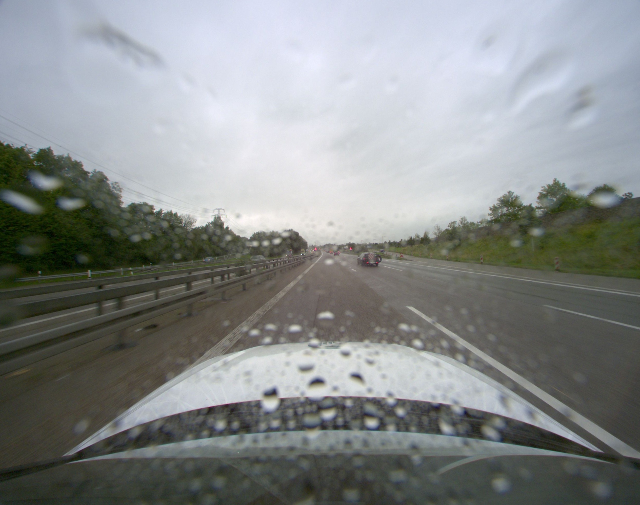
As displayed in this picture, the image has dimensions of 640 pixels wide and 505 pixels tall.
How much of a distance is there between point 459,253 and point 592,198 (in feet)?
87.2

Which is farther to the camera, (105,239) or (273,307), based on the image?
(105,239)

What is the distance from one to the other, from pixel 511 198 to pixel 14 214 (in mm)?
75126

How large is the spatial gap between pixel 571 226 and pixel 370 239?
2127 centimetres

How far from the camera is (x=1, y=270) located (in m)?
25.8

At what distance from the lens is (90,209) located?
3474 centimetres

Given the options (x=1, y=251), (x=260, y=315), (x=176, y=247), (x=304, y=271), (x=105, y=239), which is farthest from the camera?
(x=176, y=247)

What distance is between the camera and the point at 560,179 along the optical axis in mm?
38837

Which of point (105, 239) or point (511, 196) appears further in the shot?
point (511, 196)

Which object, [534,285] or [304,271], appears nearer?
[534,285]

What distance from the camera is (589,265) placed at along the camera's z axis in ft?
61.5

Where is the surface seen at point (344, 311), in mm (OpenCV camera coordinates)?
(524, 1542, 6237)

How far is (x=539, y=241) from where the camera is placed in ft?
90.9

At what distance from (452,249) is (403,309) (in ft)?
168

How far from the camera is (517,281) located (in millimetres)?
11128

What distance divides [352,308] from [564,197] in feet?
160

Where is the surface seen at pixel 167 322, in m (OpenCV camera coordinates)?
(-3.58, 1.60, 5.47)

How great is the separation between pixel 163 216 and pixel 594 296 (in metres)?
76.8

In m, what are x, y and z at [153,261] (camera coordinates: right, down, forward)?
(-37.54, 2.35, 52.62)

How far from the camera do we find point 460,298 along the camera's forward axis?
24.4 ft

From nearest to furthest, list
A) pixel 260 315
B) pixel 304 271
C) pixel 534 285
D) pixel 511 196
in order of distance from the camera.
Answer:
1. pixel 260 315
2. pixel 534 285
3. pixel 304 271
4. pixel 511 196

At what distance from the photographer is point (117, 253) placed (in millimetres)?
40864

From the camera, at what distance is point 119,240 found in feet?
133
